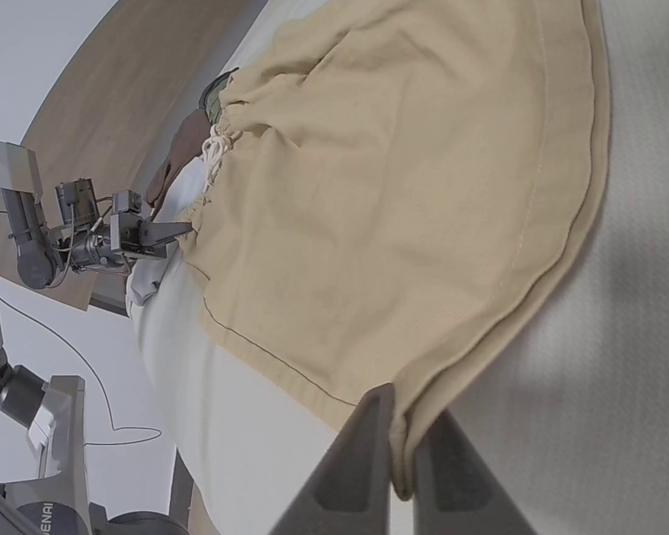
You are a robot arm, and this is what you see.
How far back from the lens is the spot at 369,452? 68 mm
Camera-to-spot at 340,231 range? 174 mm
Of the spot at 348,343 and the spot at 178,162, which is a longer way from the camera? the spot at 178,162
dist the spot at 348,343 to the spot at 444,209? 67 mm
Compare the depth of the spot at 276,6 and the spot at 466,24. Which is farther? the spot at 276,6
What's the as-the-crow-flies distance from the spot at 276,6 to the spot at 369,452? 1105 mm
